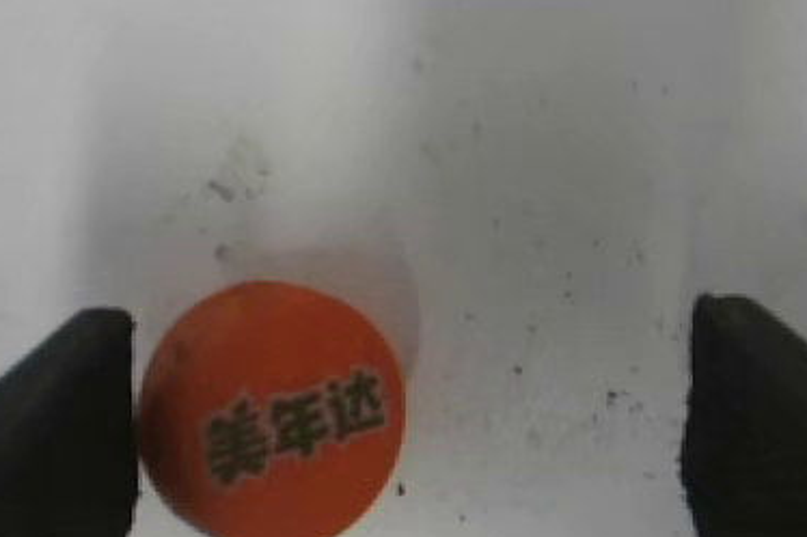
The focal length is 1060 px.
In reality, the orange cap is 3.0 centimetres wide.
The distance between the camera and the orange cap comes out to 11.7 centimetres.
